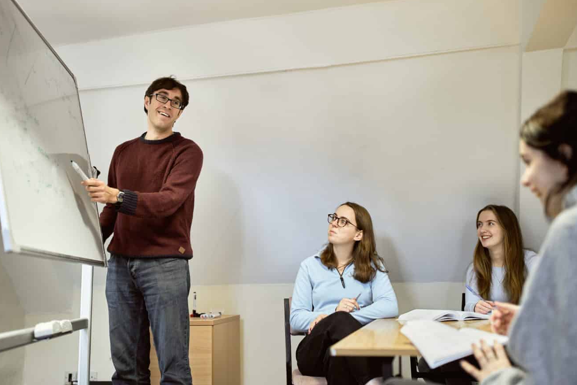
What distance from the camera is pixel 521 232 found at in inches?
124

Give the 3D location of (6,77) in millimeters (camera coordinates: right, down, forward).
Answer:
(-869, -355, 1638)

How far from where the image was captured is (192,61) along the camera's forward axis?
3.56 meters

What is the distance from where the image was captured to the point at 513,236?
10.1ft

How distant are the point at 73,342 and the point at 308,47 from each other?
8.69 ft

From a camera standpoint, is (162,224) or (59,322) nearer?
(59,322)

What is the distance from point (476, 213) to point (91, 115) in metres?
2.66

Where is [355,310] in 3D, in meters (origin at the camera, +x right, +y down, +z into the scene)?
(0.32, 0.56, 2.59)

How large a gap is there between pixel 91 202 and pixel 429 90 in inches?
80.9

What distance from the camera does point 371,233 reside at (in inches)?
116

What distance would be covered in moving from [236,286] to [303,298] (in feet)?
3.48

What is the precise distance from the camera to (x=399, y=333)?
162cm

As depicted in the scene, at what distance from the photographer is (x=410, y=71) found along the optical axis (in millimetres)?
3248

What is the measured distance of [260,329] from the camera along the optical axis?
3665 mm

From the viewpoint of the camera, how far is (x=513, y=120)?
10.4 ft

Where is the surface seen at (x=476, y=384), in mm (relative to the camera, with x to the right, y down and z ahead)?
(1122, 1145, 3245)

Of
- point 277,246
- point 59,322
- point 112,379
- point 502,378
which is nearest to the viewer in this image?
point 502,378

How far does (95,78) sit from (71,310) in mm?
1744

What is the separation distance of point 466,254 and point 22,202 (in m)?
2.67

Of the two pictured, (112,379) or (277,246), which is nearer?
(112,379)

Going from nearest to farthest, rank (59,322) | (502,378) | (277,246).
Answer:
(502,378) < (59,322) < (277,246)

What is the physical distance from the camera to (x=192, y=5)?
10.9 feet
